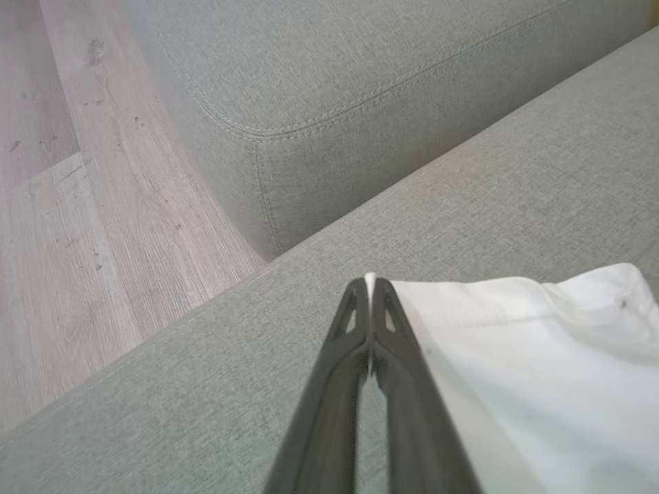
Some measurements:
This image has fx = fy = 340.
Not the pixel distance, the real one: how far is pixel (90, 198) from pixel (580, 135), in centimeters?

85.5 cm

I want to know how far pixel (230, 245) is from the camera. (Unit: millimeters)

628 mm

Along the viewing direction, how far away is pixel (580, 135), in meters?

0.190 m

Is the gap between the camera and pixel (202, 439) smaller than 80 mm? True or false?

False

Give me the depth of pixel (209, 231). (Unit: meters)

0.651 m

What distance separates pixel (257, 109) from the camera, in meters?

0.289 m

